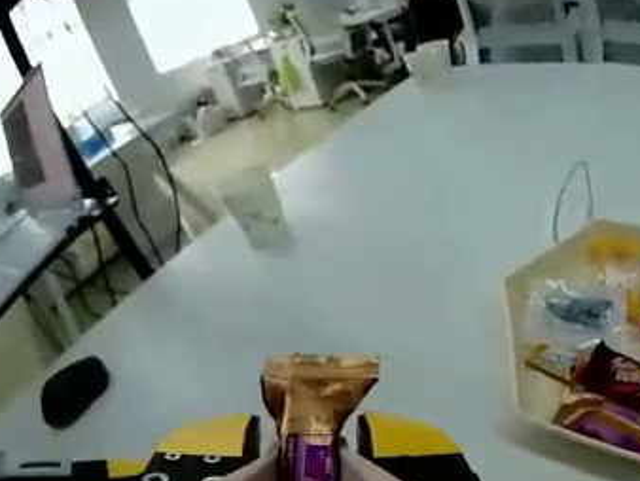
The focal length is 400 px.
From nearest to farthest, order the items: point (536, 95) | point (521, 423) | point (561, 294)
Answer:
point (521, 423) → point (561, 294) → point (536, 95)

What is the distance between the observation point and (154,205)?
2.181 metres

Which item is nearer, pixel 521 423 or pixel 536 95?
pixel 521 423

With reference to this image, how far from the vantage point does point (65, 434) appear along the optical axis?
1.050ft

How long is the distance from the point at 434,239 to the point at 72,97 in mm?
4529

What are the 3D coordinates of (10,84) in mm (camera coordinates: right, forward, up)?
(-3120, 2929, 1565)

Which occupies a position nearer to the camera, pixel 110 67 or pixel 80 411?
pixel 80 411

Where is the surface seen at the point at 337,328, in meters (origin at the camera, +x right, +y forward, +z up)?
(0.016, 0.341, -0.076)

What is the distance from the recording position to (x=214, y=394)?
32.0 centimetres

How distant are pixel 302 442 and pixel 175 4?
5296 mm

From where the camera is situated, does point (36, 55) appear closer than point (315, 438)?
No

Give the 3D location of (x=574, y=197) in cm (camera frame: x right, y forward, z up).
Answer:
(27.0, 36.2, 4.3)

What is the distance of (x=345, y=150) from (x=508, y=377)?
19.25 inches

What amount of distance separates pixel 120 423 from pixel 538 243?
1.402 ft

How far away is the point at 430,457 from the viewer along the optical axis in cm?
8.2

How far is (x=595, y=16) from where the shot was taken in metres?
1.128

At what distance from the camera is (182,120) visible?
4.446 metres

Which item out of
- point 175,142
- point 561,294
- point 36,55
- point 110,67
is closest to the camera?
point 561,294

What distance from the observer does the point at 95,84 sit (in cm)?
373.6

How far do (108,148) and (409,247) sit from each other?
185.1 centimetres

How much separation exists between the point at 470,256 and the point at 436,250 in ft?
0.119

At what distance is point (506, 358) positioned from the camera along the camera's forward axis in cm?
25.7

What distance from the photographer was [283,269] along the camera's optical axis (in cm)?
43.9
